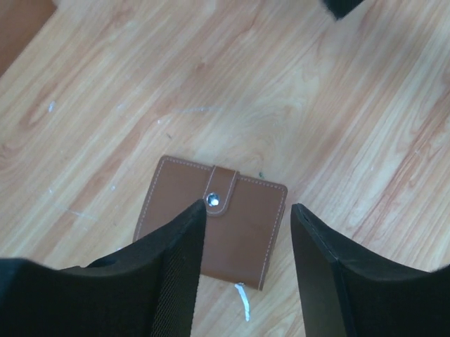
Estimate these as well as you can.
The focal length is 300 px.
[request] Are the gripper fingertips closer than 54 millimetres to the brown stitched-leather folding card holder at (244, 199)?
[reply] No.
